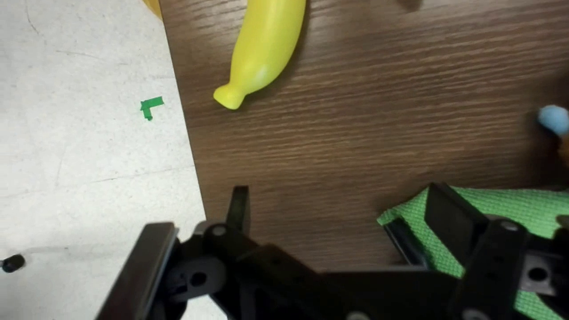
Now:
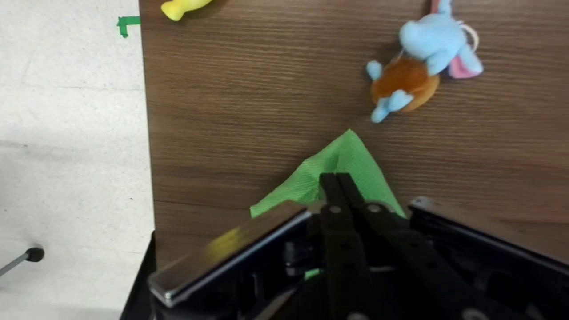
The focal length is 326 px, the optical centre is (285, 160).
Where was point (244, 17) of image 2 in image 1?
[329, 83]
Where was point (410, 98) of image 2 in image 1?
out of view
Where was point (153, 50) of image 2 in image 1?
[207, 152]
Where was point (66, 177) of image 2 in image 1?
[110, 273]
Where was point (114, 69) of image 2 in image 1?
[143, 153]
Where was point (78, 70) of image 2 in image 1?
[108, 162]
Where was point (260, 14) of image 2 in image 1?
[352, 74]
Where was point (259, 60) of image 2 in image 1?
[360, 136]
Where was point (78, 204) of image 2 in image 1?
hidden
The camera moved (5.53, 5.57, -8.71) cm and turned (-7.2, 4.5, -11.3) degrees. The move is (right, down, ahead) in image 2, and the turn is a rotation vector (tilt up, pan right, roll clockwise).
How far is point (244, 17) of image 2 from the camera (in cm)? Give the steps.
Same point in image 1: (329, 83)
Lens distortion: small
Corrected for the turn = (329, 83) rotated by (7.2, -4.5, 11.3) degrees = (323, 47)
Disparity in x = 323 - 244 = 79 px
Pixels from centre = 323 - 285 = 38 px
Depth = (focal length * move right - pixels from centre * move ahead) / disparity = (326 * 5.53 - 38 * (-8.71)) / 79 = (1802.78 - (-330.98)) / 79 = 2133.76 / 79 = 27.0 cm
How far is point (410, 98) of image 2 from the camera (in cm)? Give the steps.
Same point in image 1: out of view, so can't triangulate
Estimated depth: about 23.5 cm
